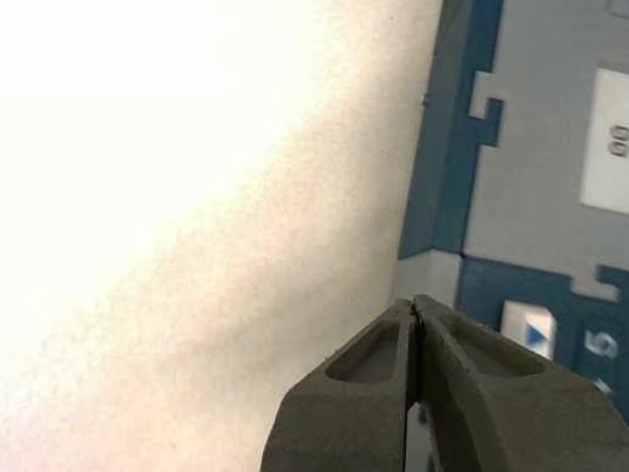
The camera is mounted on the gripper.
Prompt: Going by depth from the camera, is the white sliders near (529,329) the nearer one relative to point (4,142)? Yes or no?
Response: yes

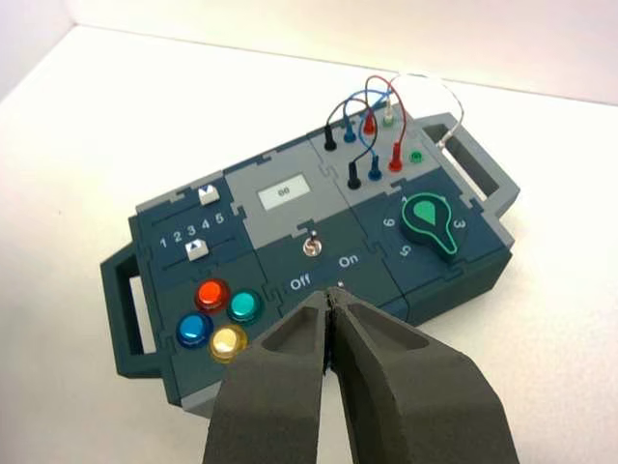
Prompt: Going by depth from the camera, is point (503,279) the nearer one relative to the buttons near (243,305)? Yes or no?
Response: no

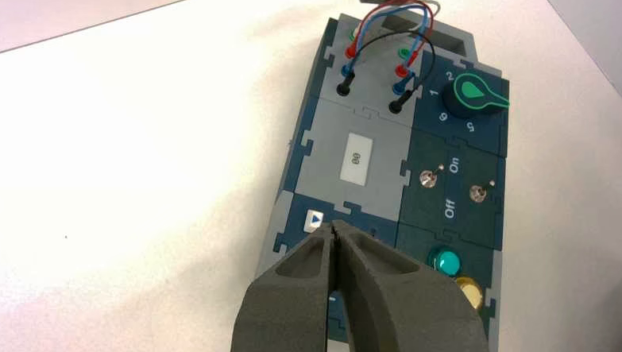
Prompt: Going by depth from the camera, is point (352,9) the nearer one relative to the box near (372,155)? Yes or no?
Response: no

